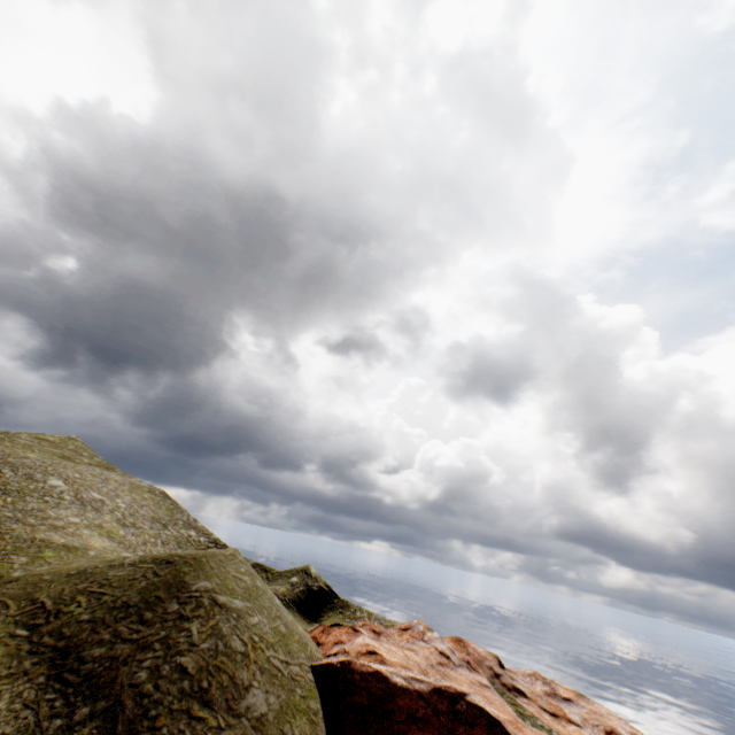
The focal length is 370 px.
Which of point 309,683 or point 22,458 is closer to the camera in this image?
point 309,683

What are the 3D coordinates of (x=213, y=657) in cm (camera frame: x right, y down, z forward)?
(-791, 1486, 1883)

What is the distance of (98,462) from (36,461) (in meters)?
22.9

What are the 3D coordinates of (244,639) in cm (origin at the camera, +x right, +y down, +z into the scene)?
(-693, 1524, 2062)

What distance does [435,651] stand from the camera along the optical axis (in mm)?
30641

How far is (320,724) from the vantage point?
2000 cm

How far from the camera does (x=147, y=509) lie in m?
50.0

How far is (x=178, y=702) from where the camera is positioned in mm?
16531

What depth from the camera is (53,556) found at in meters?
27.0

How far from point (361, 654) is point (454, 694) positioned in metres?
6.28

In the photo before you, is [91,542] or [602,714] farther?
[602,714]

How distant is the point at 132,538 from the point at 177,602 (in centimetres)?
2696

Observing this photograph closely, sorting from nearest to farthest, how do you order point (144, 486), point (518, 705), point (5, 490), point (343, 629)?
point (343, 629)
point (518, 705)
point (5, 490)
point (144, 486)

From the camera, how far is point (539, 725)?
31.2 m

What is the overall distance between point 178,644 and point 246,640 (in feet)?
12.0

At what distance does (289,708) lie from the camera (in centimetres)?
1923

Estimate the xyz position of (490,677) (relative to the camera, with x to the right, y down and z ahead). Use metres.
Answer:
(11.65, 29.21, 34.69)

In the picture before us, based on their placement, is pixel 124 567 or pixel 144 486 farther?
pixel 144 486

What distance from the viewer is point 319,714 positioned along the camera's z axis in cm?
2042

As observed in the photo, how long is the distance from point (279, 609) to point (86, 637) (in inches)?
457

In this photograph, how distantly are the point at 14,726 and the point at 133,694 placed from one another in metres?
3.94

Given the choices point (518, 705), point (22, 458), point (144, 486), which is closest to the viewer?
point (518, 705)

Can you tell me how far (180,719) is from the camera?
15977mm
